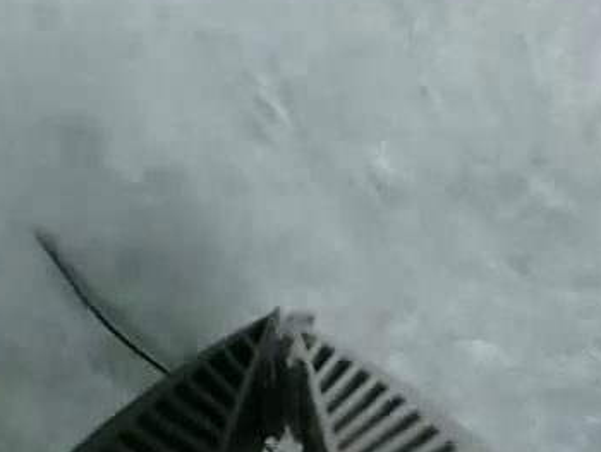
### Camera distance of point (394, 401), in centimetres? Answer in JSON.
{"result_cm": 10.8}

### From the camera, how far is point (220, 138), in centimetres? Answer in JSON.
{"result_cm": 26.1}

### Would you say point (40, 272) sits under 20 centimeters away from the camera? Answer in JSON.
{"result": false}

